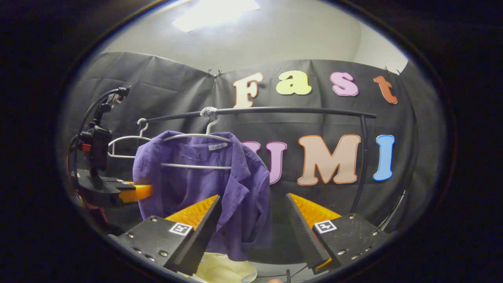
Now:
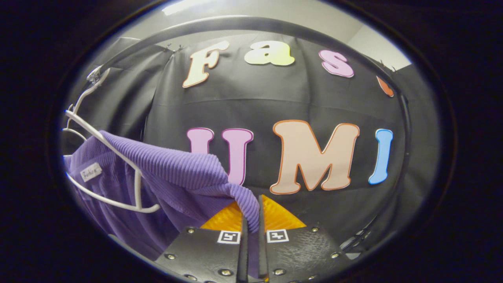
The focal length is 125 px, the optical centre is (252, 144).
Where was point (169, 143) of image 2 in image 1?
hidden
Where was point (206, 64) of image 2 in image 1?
[248, 93]
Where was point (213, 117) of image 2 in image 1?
[259, 134]
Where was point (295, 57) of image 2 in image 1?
[312, 86]
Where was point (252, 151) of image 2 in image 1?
[286, 156]
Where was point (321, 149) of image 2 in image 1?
[331, 153]
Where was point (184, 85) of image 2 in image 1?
[233, 109]
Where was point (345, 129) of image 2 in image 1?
[348, 138]
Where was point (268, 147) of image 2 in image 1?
[296, 153]
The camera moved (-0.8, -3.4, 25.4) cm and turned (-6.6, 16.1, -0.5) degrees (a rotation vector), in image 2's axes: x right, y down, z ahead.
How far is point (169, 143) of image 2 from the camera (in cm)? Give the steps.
Match in image 1: hidden, so can't triangulate
Estimated depth ≈ 51.3 cm
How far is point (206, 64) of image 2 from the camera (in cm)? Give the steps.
Match in image 1: (248, 93)
Lens distortion: too large to triangulate
Estimated depth ≈ 52.3 cm
